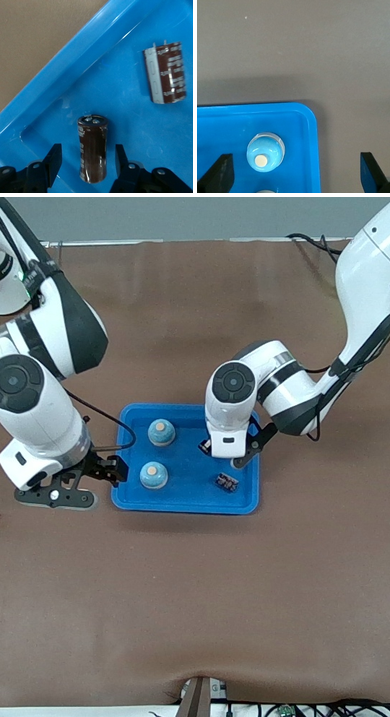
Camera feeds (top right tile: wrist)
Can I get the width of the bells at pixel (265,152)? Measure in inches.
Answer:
2.5 in.
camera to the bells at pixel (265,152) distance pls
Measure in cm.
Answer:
34.5 cm.
